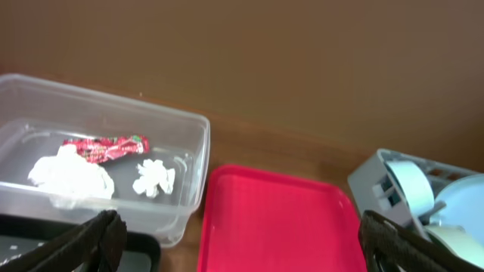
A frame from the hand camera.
offset fingertips→the black tray located at (26, 233), gripper frame, all three axes
A. right 27.1cm; down 17.0cm; forward 14.9cm B. left 27.1cm; up 17.0cm; forward 14.9cm C. left 27.1cm; down 17.0cm; forward 14.9cm D. right 27.1cm; up 17.0cm; forward 14.9cm
Answer:
C. left 27.1cm; down 17.0cm; forward 14.9cm
